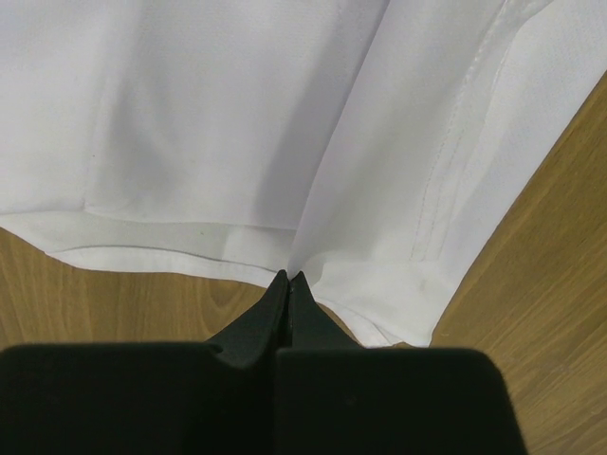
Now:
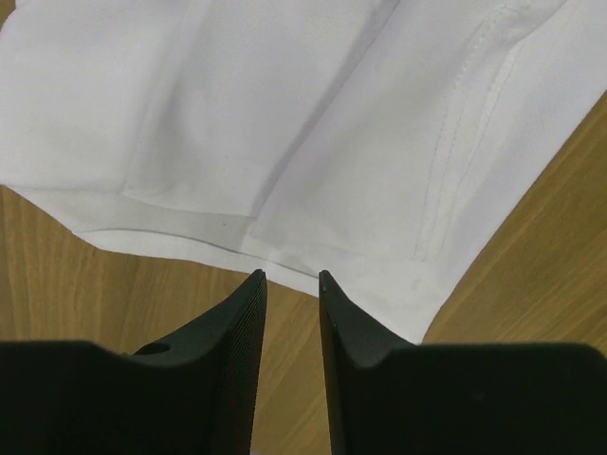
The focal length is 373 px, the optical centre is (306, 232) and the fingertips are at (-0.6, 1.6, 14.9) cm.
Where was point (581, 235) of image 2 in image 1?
[594, 216]
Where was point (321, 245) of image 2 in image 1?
[311, 248]
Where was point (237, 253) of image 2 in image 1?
[221, 261]
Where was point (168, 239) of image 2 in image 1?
[145, 252]
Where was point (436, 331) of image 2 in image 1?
[442, 326]
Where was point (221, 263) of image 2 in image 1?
[205, 272]
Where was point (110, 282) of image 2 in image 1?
[95, 298]
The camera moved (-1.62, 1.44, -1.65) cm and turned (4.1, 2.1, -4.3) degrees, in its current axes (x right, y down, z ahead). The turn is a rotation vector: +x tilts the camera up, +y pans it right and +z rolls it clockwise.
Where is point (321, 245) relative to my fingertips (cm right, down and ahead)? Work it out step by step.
Same point in image 1: (311, 248)
Lens distortion: small
Without the rotation = (311, 248) rotated by (-4.1, -2.1, 4.3) degrees = (295, 275)
Disparity in y = 275 − 245 = 30 px
Pixels from centre = 275 − 232 = 43 px
Depth = (focal length × move down − pixels from centre × move ahead) / disparity = (373 × 1.44 − 43 × (-1.65)) / 30 = (537.12 − (-70.95)) / 30 = 608.07 / 30 = 20.3 cm
Right of the camera = (x − centre x) × depth / focal length = (321 − 306) × 20.3 / 373 = 0.8 cm
Down from the camera = (y − centre y) × depth / focal length = (245 − 232) × 20.3 / 373 = 0.7 cm
Offset = (right, down, depth) − fingertips = (0.8, 0.7, 20.3) − (-0.6, 1.6, 14.9) = (1.4, -0.9, 5.4) cm
Between the fingers? no
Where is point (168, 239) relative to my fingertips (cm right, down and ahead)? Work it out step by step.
Same point in image 1: (145, 252)
Lens distortion: small
Without the rotation = (145, 252) rotated by (-4.1, -2.1, 4.3) degrees = (126, 266)
Disparity in x = 126 − 168 = -42 px
Pixels from centre = 126 − 306 = -180 px
Depth = (focal length × move right − pixels from centre × move ahead) / disparity = (373 × (-1.62) − (-180) × (-1.65)) / (-42) = (-604.26 − 297) / (-42) = -901.26 / (-42) = 21.5 cm
Right of the camera = (x − centre x) × depth / focal length = (168 − 306) × 21.5 / 373 = -8.0 cm
Down from the camera = (y − centre y) × depth / focal length = (239 − 232) × 21.5 / 373 = 0.4 cm
Offset = (right, down, depth) − fingertips = (-8.0, 0.4, 21.5) − (-0.6, 1.6, 14.9) = (-7.4, -1.2, 6.6) cm
Between the fingers? no
